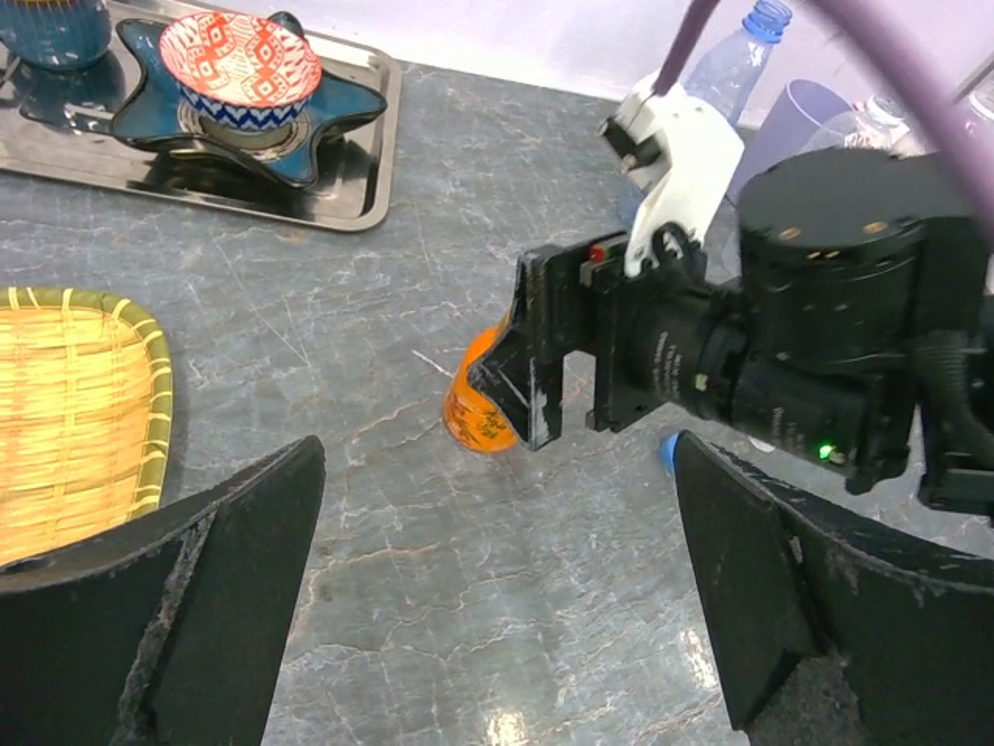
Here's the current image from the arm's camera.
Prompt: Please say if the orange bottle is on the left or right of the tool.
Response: left

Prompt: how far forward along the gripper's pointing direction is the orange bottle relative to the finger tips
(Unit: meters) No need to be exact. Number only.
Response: 0.15

